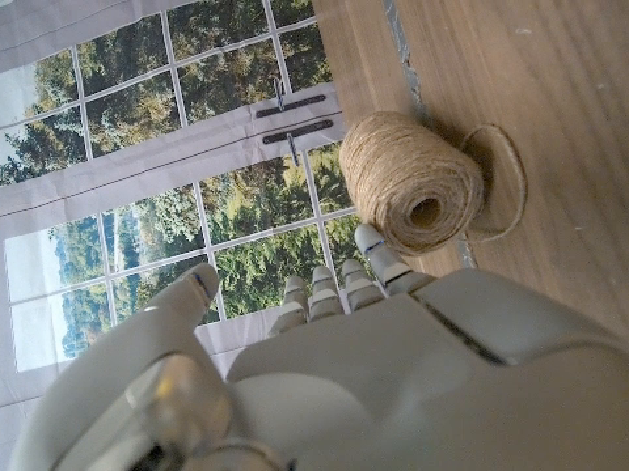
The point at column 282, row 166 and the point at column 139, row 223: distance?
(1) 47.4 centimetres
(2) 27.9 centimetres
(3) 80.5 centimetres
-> (2)
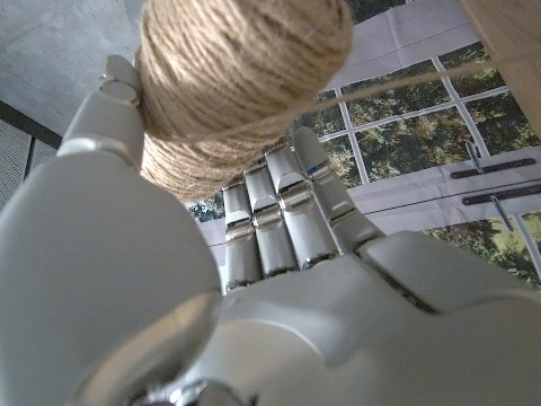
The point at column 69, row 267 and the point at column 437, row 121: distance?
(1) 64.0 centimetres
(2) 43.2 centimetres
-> (1)
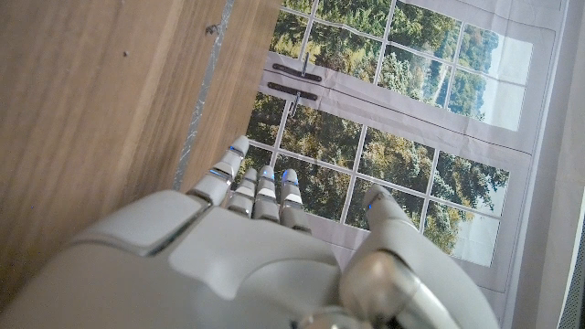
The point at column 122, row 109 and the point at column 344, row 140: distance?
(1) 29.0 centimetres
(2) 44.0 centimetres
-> (2)
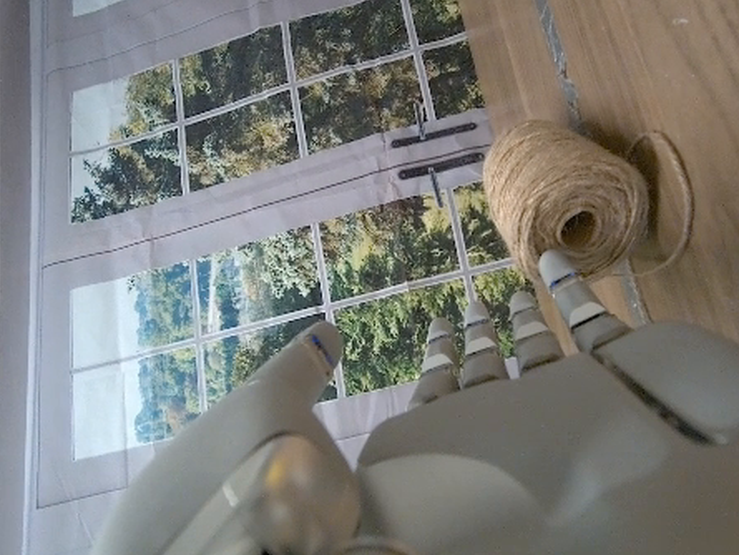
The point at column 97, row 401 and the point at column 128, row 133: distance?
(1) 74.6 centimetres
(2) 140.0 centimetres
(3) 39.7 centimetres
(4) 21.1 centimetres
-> (3)
